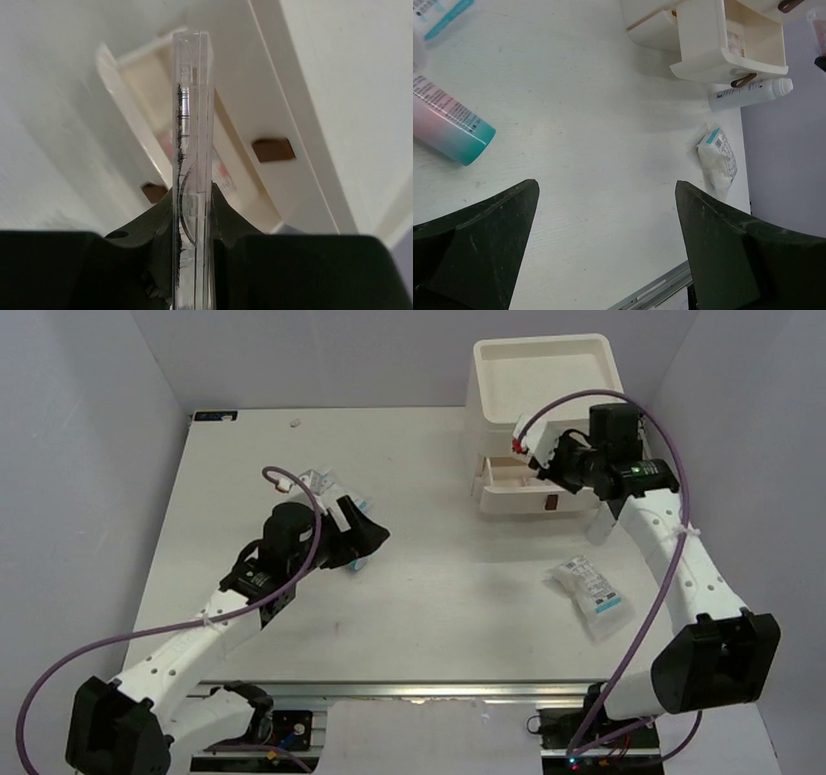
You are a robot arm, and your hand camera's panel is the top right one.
the pink tube at (448, 122) z distance from camera:
21.0 cm
the pink tube at (448, 122) sideways correction:
13.4 cm left
